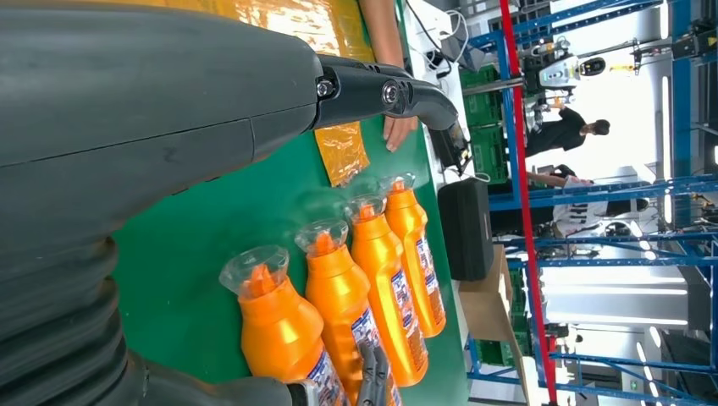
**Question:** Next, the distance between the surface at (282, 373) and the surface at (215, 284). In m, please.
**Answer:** 0.096 m

